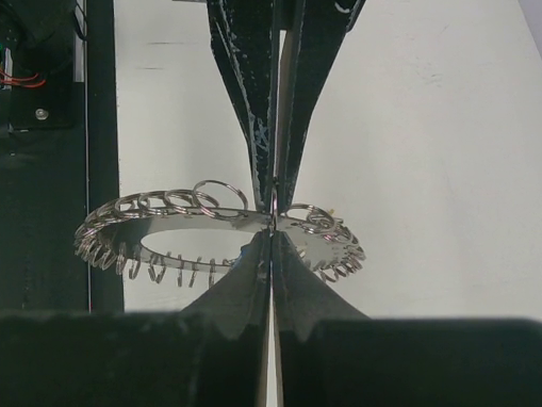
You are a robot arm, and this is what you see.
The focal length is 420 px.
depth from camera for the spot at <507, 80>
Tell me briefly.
Relative to the camera, the spot at <507, 80> sits at a depth of 0.674 m.

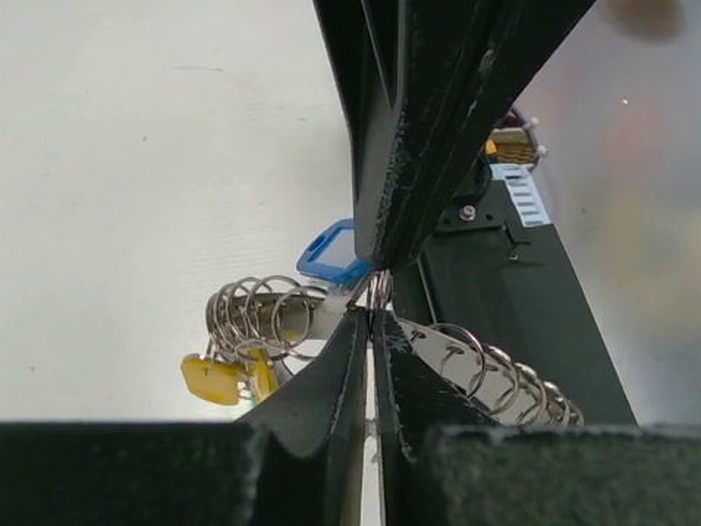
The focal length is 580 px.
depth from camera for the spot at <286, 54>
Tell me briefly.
Relative to the camera, the spot at <286, 54> sits at a depth of 0.579 m.

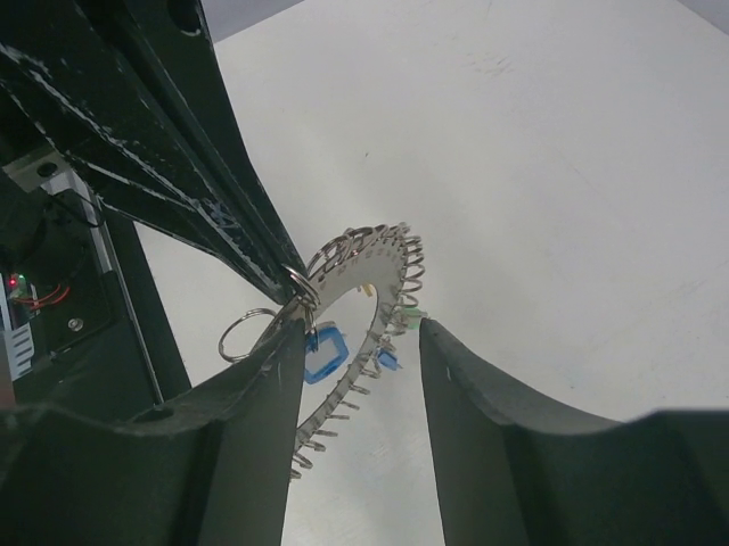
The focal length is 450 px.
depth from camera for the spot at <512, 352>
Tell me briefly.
Relative to the camera, the spot at <512, 352> sits at a depth of 0.396 m.

